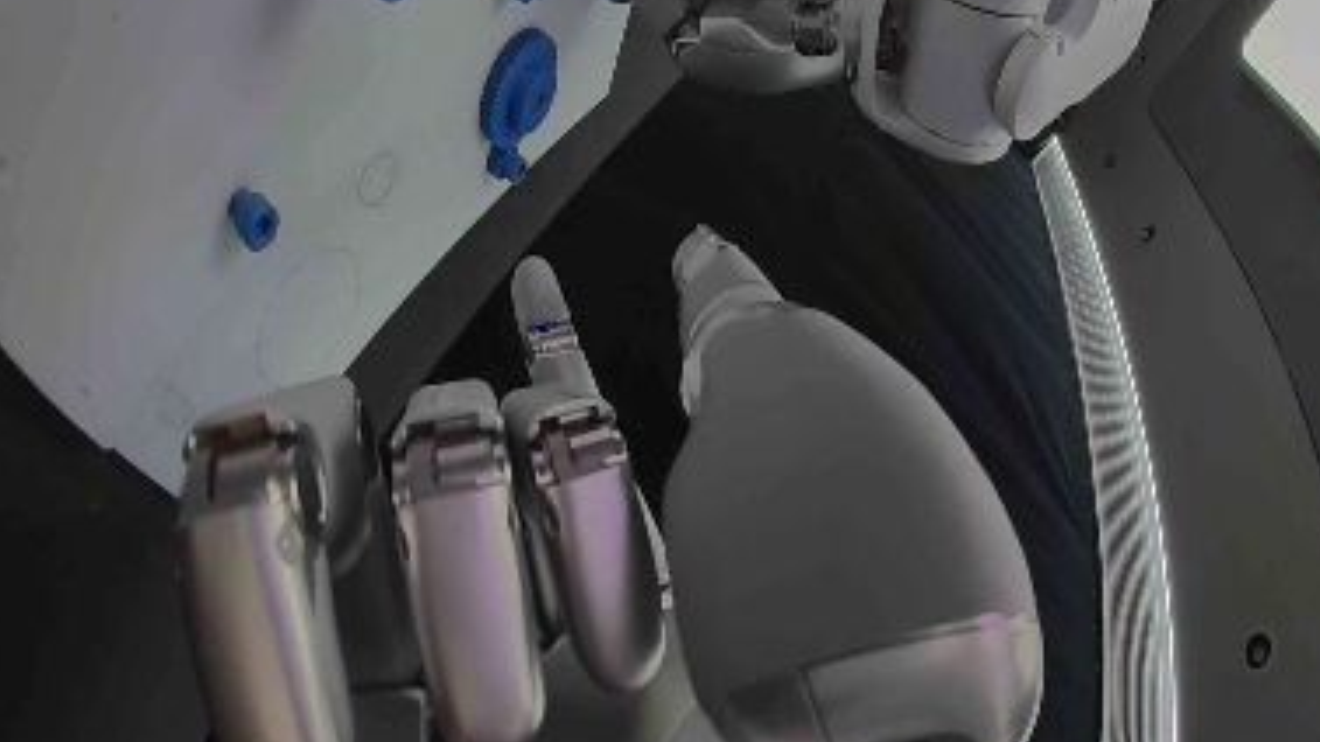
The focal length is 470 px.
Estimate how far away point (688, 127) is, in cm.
110.0
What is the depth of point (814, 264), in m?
1.06
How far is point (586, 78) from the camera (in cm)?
35.6
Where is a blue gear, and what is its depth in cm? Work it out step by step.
Location: (523, 82)
Endpoints: (487, 168), (544, 33)
Apparent size = sqrt((544 - 487)^2 + (168 - 33)^2) = 147 px
Actual size: about 7.7 cm
Depth = focal length * actual size / apparent size = 470 * 7.7 / 147 = 24.6 cm
